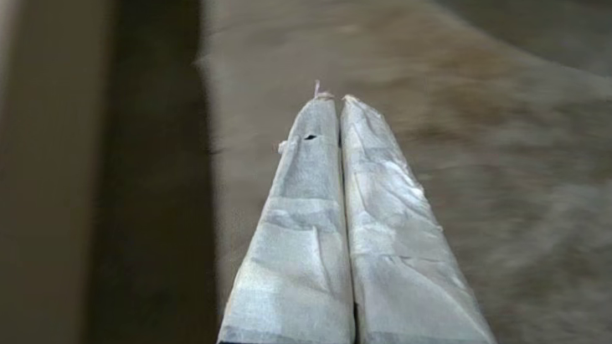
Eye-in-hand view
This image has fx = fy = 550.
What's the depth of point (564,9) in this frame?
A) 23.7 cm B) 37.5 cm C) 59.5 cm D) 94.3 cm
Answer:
D)
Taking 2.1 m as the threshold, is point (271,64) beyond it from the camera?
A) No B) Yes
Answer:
A)
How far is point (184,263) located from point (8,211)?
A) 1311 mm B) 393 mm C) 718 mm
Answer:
B)
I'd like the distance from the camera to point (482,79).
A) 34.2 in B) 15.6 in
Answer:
A)
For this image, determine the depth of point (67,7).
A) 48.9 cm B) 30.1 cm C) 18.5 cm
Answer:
A)
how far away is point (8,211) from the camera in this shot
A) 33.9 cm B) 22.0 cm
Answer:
A)
